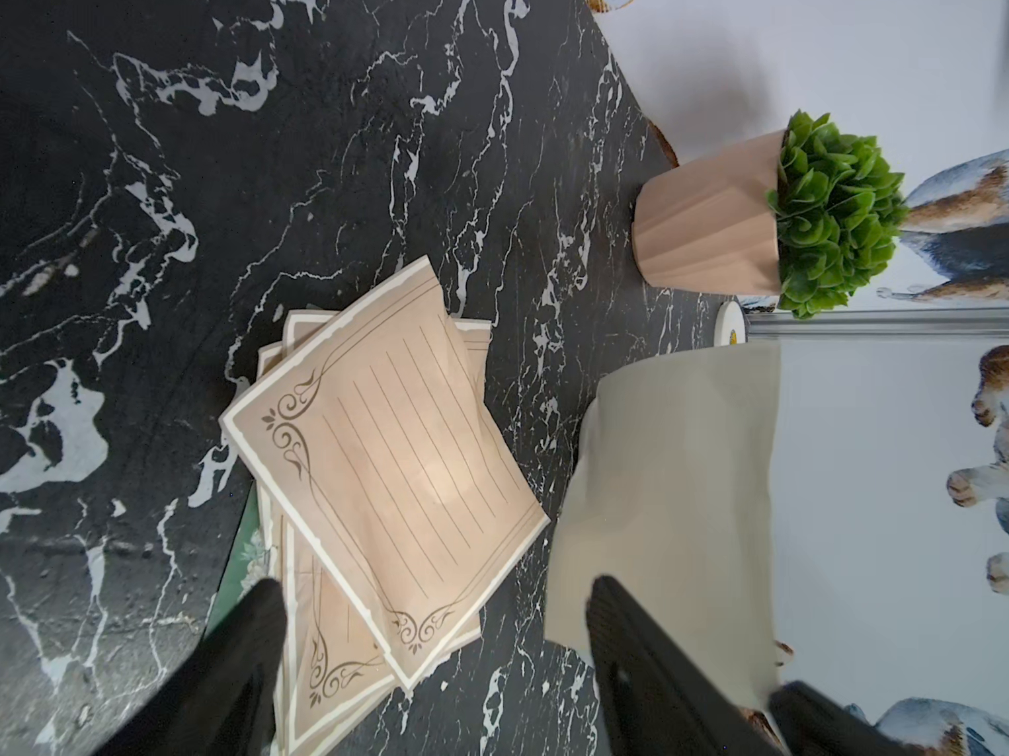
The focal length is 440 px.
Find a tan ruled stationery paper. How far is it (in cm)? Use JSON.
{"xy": [371, 443], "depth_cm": 20.8}
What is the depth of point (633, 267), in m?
0.449
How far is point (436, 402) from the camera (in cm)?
23.2
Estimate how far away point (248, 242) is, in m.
0.191
